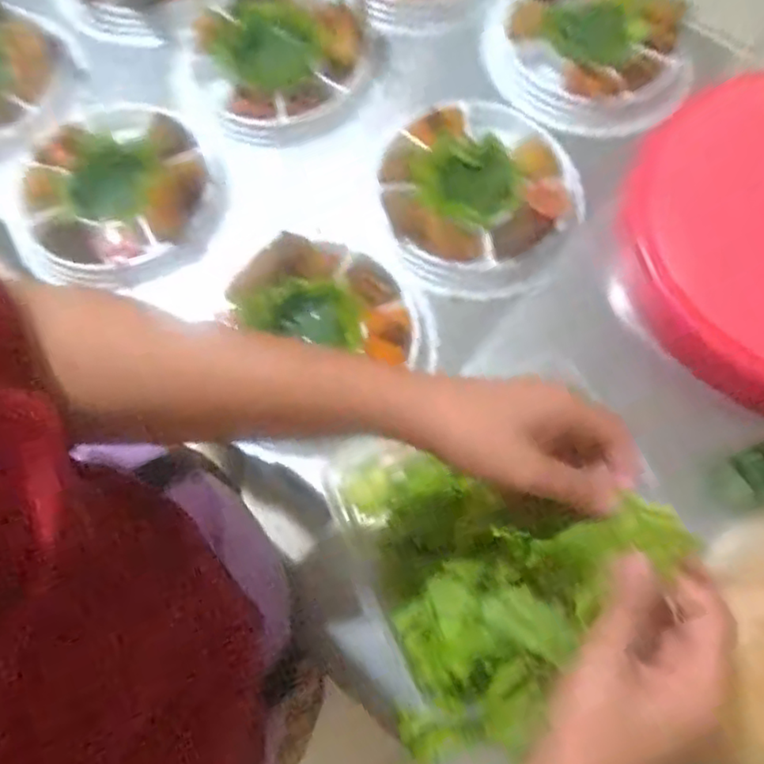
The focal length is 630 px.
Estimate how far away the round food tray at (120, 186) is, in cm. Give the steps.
Edges: (16, 196), (225, 196)
Physical size ~ 21.4 cm
Apparent size = 225 - 16 = 209 px
Depth = focal length * physical size / apparent size = 630 * 21.4 / 209 = 64.5 cm
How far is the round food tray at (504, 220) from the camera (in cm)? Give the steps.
Edges: (379, 201), (585, 201)
Physical size ~ 20.4 cm
Apparent size = 585 - 379 = 206 px
Depth = focal length * physical size / apparent size = 630 * 20.4 / 206 = 62.4 cm
